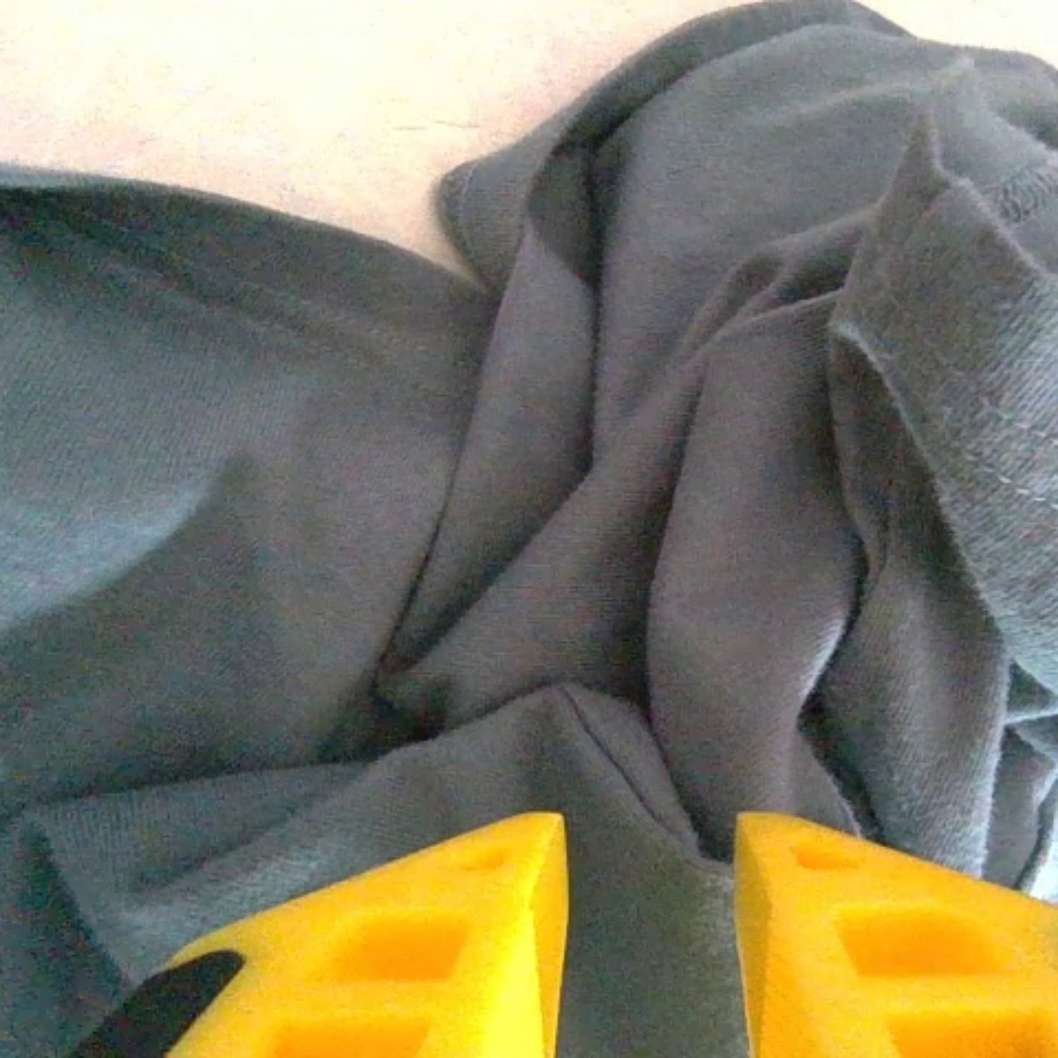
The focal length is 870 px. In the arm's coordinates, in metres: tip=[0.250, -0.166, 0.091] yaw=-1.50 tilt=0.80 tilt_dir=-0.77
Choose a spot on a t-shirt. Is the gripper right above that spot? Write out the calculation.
T-shirt: pixel (679, 508)
Spot straight below the gripper: (593, 835)
Offset right in the picture ≈ 0.021 m
Offset up in the picture ≈ 0.040 m
Picture right, in the arm's axes = (cos(yaw), sin(yaw)) = (cos(-1.50), sin(-1.50)) = (0.071, -0.997)
Picture up, in the arm's axes = (-sin(yaw), cos(yaw)) = (0.997, 0.071)
Move = offset right * picture right + offset up * picture up = 0.021 * (0.071, -0.997) + 0.040 * (0.997, 0.071) = (0.041, -0.018) m
Target = tip + move = (0.250, -0.166) + (0.041, -0.018) = (0.291, -0.184) m
Distance to move = sqrt(0.041^2 + (-0.018)^2) = 0.045 m
Lined up (within 0.02 m)? 0.045 >= 0.02, so no
